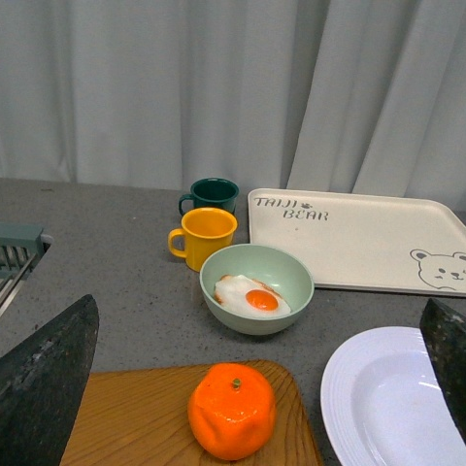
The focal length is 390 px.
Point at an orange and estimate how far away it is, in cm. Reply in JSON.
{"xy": [231, 410], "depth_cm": 30.5}
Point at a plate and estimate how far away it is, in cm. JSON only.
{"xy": [373, 243], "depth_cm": 63.6}
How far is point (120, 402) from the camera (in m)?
0.362
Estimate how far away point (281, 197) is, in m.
0.737
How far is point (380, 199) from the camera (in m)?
0.744
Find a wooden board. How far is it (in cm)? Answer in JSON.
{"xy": [131, 421], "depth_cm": 34.7}
